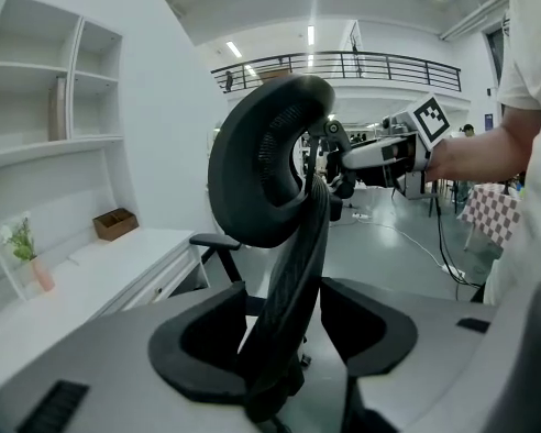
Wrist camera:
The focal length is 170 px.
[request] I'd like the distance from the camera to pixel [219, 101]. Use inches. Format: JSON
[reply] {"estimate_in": 80.8}
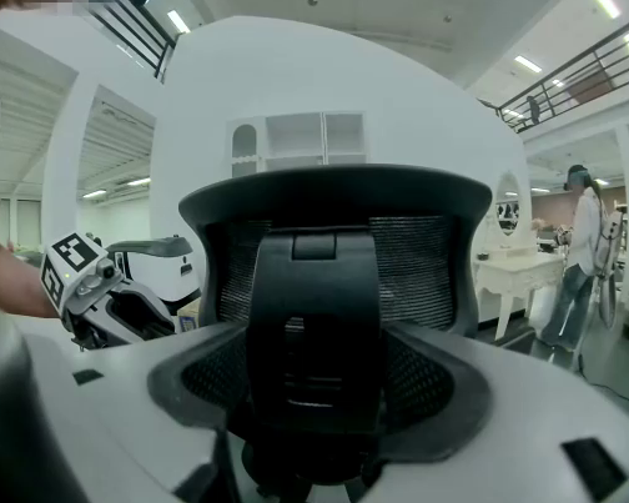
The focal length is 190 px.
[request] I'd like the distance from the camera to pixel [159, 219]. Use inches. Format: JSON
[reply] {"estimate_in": 57.9}
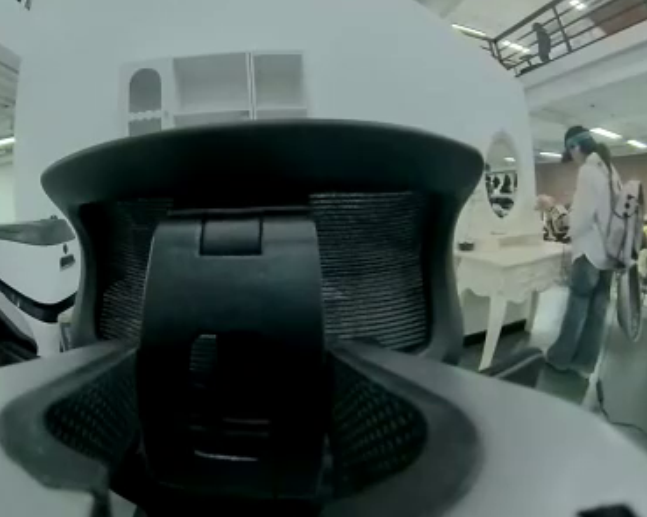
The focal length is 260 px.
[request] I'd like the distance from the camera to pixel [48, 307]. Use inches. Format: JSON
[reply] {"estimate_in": 31.1}
